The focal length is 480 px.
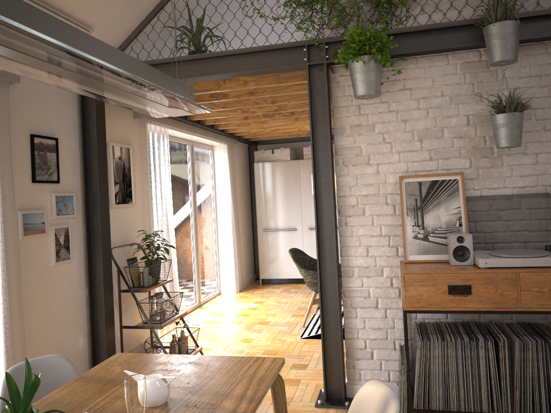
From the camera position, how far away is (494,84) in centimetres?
313

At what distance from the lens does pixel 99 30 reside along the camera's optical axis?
3.44 metres

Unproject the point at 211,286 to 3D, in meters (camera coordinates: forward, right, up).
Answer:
(6.94, -0.93, -1.47)

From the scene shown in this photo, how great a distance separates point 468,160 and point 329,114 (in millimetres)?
978

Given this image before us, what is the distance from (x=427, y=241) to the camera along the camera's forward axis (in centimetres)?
312

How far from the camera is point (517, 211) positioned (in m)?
3.08

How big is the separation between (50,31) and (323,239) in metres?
2.44

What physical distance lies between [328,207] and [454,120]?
1.03 meters

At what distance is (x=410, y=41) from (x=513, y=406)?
91.6 inches

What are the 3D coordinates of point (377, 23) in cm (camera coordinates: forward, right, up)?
(329, 70, 113)

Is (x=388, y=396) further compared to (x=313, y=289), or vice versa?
(x=313, y=289)

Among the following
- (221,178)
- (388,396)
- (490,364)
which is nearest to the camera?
(388,396)

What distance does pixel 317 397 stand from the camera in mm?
3356

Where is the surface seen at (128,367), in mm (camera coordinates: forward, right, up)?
(2018, -621, -766)

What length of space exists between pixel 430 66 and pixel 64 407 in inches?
112

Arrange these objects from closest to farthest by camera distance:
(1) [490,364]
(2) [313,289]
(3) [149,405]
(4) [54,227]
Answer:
1. (3) [149,405]
2. (1) [490,364]
3. (4) [54,227]
4. (2) [313,289]

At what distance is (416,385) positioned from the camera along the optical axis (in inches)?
111

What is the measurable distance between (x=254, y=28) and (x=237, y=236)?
328cm

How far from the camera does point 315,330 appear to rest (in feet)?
16.6

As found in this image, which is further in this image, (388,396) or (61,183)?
(61,183)

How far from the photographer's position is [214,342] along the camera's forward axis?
4.82 meters

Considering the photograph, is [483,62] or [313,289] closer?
[483,62]

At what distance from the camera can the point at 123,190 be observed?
4324mm
